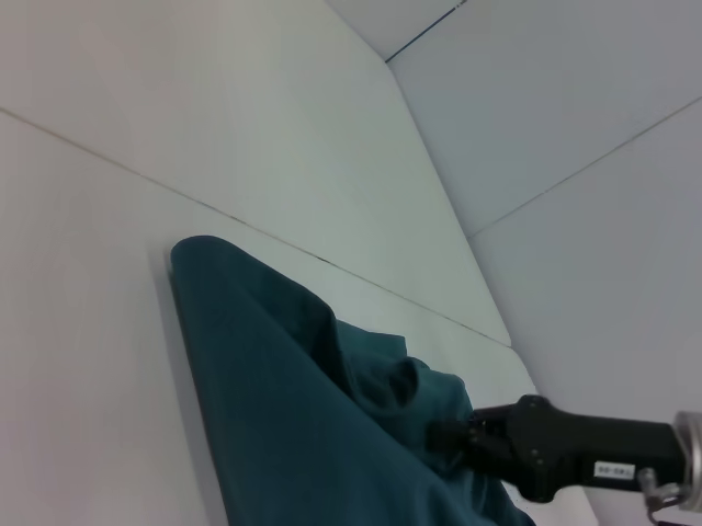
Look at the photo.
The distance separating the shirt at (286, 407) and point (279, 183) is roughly 26.3 centimeters.
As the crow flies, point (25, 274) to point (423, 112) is 90.0 centimeters.
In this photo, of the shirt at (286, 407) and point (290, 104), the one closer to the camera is the shirt at (286, 407).
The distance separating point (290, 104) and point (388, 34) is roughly 50.4 centimeters.
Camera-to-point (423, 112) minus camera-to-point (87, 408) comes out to 82.4 centimeters.
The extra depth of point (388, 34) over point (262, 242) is 62.9 centimeters.
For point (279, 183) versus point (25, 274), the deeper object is point (279, 183).
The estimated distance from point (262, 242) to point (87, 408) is 22.3 centimeters.
